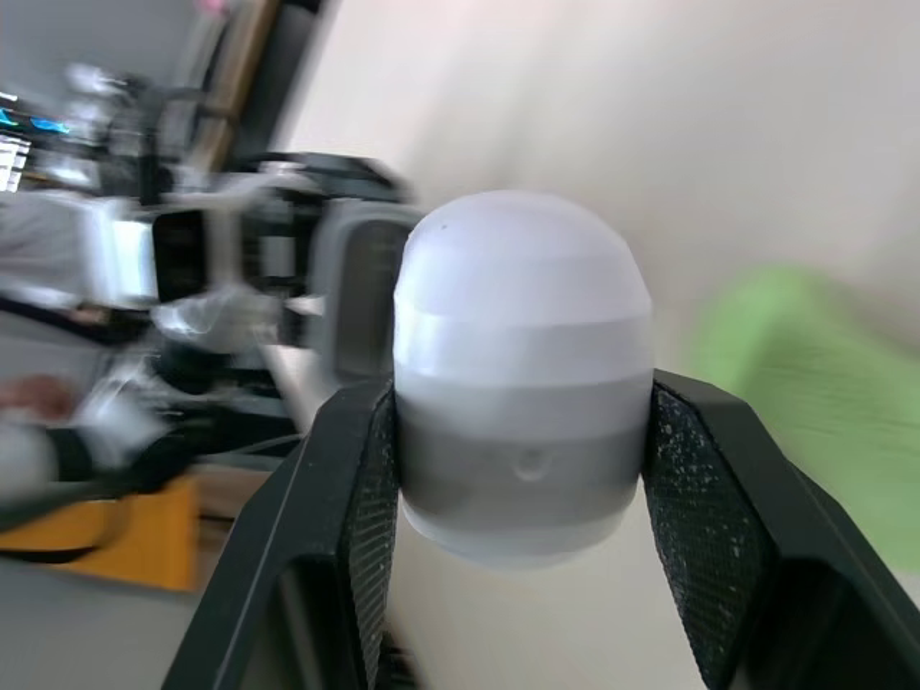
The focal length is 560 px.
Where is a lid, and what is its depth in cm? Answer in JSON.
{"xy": [522, 387], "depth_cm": 7.9}
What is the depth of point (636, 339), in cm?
8.4
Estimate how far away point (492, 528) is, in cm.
8.6
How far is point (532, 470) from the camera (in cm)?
8.3
